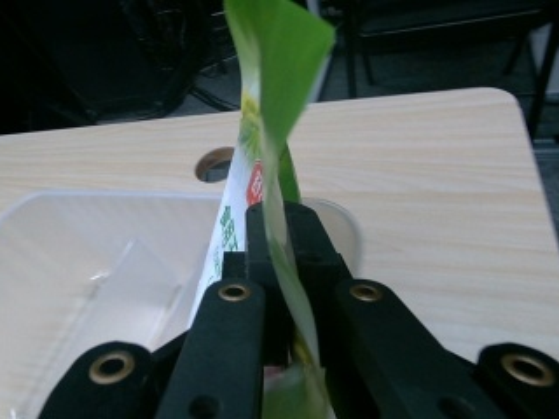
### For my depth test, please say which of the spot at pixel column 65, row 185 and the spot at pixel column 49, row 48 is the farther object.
the spot at pixel column 49, row 48

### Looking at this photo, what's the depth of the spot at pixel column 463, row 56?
141 cm

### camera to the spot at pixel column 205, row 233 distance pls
22 cm

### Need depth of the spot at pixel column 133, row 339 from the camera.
23 cm

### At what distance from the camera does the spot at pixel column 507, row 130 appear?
31 cm

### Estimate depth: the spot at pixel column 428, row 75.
139 cm

